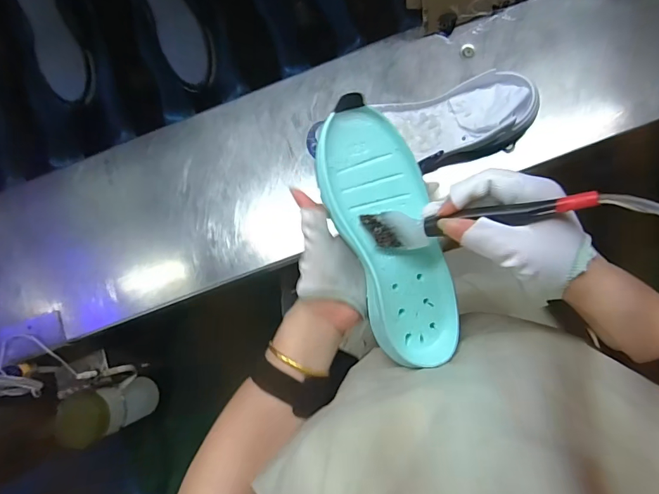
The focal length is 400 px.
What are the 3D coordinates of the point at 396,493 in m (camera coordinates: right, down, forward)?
(0.034, 0.121, 0.191)

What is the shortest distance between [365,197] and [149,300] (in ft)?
1.191

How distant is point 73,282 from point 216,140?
271mm

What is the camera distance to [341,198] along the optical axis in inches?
12.65

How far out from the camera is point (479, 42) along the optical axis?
0.496 m

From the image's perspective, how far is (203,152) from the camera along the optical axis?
21.84 inches

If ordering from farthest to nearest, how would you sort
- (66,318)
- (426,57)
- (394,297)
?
(66,318), (426,57), (394,297)

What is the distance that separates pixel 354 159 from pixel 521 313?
0.326 m

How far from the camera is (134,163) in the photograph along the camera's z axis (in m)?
0.575

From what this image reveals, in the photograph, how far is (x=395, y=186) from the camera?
1.113ft

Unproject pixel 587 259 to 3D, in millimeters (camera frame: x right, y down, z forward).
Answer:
(179, 9, 257)

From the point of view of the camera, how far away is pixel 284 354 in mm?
338

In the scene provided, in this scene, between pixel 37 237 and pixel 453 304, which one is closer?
pixel 453 304

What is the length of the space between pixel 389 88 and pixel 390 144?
0.719 feet

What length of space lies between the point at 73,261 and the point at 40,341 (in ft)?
0.368

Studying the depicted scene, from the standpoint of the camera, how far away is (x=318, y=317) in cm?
34.1

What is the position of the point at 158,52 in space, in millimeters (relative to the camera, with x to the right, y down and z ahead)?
(-247, -285, 609)

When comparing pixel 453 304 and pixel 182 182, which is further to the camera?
pixel 182 182

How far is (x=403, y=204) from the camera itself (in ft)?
1.119

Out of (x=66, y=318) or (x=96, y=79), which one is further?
(x=96, y=79)

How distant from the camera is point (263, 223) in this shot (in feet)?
1.739

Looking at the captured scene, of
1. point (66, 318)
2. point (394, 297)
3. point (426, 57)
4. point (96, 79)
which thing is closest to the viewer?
point (394, 297)

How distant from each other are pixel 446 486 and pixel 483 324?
191 millimetres
